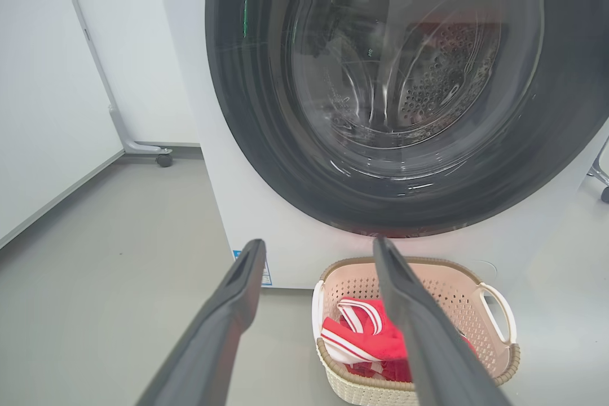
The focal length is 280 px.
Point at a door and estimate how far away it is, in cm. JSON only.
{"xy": [270, 141], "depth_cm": 37.7}
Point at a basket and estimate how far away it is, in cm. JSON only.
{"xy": [460, 299], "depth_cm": 47.1}
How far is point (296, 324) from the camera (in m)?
0.530
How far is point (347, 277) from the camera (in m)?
0.499
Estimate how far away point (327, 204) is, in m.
0.414
